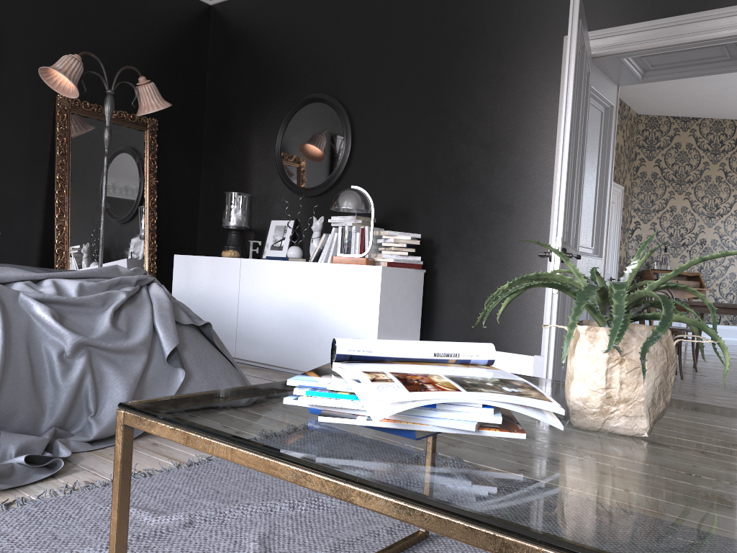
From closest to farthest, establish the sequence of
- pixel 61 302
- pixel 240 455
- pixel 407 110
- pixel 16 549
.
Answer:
1. pixel 240 455
2. pixel 16 549
3. pixel 61 302
4. pixel 407 110

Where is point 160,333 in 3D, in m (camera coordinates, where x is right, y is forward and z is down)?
(-1.03, 3.17, 0.22)

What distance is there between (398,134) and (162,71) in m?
2.67

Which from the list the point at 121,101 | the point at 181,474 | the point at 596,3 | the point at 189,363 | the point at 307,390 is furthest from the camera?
the point at 121,101

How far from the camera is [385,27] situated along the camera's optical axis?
5.30 metres

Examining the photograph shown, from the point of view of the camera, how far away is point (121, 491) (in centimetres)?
115

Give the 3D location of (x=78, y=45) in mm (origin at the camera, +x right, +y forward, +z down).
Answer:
(-2551, 5619, -2150)

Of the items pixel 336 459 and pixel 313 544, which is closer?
pixel 336 459

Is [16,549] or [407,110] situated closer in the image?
[16,549]

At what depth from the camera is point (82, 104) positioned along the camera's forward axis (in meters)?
5.63

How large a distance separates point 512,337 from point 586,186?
3.94 feet

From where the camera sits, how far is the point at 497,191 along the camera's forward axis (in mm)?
4653

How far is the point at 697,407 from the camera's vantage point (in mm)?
1492

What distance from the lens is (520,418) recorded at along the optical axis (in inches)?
48.7

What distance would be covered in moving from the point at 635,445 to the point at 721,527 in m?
0.36

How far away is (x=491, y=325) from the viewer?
4.67 meters

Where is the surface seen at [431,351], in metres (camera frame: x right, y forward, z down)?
(0.12, 1.19, 0.12)

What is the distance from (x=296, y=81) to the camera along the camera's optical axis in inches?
233

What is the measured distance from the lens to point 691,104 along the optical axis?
407 inches

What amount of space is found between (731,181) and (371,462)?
12.2 meters

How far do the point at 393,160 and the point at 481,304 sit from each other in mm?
1419

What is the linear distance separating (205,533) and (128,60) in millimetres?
5289

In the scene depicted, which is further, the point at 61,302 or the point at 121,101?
the point at 121,101
